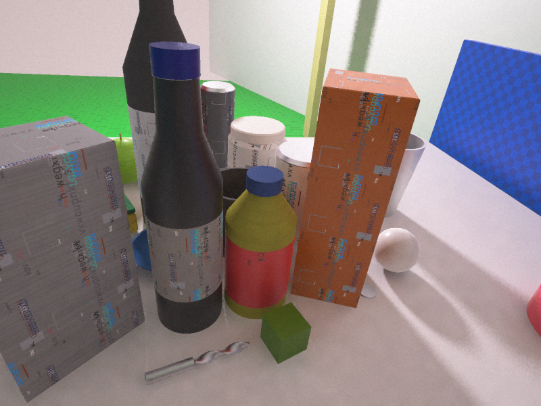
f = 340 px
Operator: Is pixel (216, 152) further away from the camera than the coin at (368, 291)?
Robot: yes
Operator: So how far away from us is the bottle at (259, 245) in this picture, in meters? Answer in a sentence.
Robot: I'd say 0.278 m.
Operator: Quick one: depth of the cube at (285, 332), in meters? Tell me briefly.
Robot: 0.280 m.
